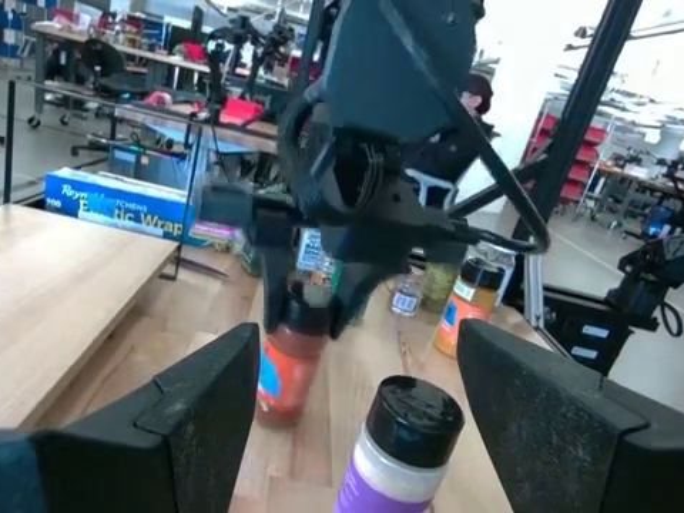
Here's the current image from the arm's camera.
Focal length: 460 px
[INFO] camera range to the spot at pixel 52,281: 14 inches.
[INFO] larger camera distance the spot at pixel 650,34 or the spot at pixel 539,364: The spot at pixel 650,34.
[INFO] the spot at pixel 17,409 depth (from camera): 9 inches.
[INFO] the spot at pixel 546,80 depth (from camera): 150 inches.
